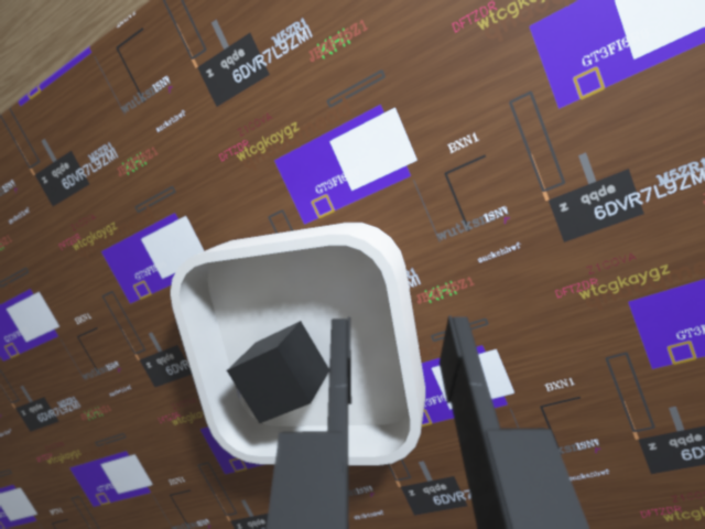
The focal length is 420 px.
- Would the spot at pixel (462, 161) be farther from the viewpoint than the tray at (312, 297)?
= Nope
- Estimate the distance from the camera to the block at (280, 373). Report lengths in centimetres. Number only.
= 25.1
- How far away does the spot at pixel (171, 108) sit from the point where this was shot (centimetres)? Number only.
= 27.0
